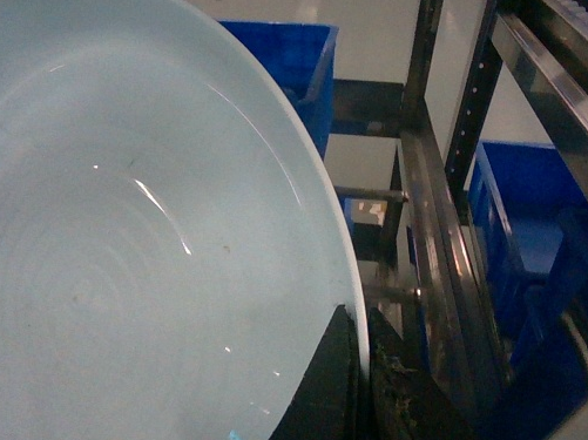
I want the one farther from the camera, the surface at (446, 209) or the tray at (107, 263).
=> surface at (446, 209)
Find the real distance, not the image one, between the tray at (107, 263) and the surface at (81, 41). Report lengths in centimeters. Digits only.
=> 6.1
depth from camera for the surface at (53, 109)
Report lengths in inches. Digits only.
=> 5.4
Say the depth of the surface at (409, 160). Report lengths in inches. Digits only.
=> 30.6
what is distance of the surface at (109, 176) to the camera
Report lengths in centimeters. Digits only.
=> 13.4
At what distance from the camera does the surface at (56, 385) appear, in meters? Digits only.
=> 0.139
